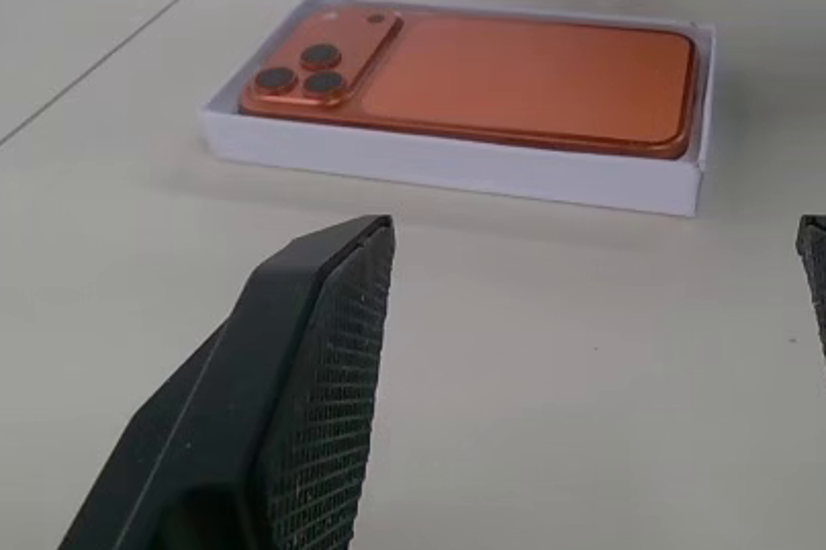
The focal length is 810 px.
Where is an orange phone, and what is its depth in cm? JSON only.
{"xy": [555, 84], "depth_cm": 28.6}
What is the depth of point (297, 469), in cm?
6.6
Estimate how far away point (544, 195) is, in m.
0.267
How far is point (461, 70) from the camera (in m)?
0.297
